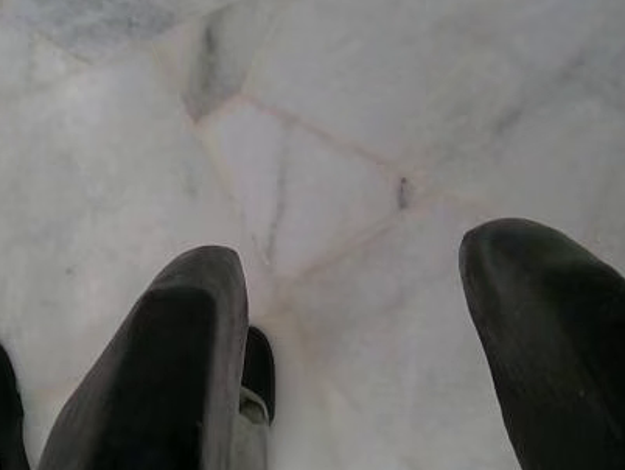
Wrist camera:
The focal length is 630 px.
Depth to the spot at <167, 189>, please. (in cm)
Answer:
65.6 centimetres.
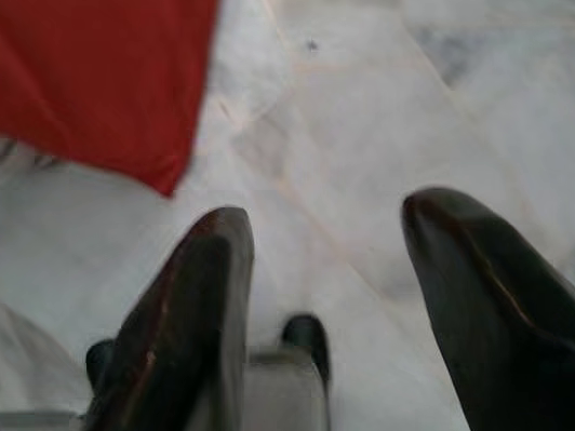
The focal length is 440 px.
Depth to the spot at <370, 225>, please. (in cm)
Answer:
66.1 centimetres.
